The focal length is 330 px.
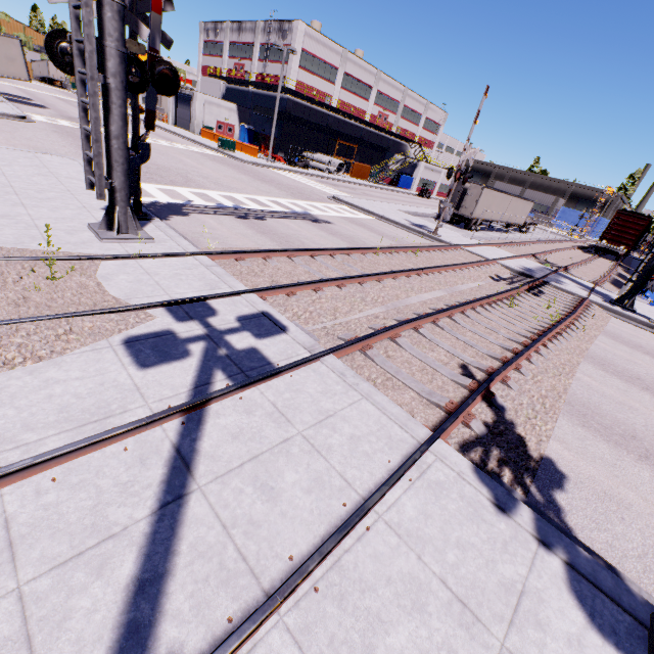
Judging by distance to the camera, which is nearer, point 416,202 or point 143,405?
point 143,405

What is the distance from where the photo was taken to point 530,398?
6359 millimetres

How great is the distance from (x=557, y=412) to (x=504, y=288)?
8.18 meters

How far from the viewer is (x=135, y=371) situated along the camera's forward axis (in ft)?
13.5

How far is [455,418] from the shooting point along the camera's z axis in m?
4.71

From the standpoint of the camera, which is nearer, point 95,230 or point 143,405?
point 143,405

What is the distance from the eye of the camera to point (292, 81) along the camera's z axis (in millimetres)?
41594

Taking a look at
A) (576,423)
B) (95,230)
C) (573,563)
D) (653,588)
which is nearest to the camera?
(573,563)

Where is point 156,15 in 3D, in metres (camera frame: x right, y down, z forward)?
(-3.87, -7.08, 7.44)

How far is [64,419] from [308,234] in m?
11.4

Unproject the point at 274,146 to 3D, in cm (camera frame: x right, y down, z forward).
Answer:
(-741, -2541, 4606)

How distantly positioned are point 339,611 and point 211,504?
1.36 metres

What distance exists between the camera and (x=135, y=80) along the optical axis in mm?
7055

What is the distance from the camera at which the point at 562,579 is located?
3.16 metres

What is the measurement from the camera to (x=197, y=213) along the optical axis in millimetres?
12094

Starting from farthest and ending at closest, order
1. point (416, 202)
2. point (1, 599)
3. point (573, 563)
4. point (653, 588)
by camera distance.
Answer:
point (416, 202), point (653, 588), point (573, 563), point (1, 599)

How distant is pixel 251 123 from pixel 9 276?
5252cm

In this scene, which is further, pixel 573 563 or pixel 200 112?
pixel 200 112

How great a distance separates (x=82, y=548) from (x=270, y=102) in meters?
53.7

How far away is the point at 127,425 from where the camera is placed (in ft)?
10.7

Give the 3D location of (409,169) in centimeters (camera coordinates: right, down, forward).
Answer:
(1457, -2796, 5791)

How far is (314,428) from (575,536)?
3330mm

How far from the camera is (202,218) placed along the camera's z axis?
38.3 ft
